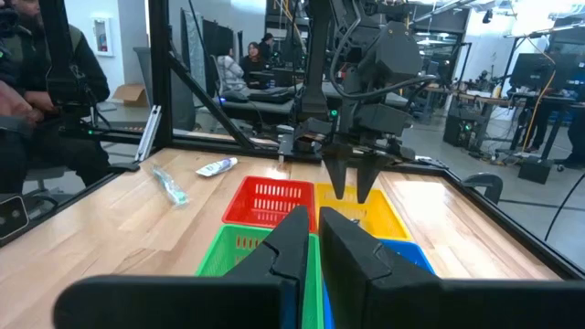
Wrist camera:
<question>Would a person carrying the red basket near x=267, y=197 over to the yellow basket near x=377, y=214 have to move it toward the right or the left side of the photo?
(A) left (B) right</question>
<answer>B</answer>
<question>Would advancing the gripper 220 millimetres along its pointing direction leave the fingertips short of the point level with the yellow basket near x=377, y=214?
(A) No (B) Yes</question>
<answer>B</answer>
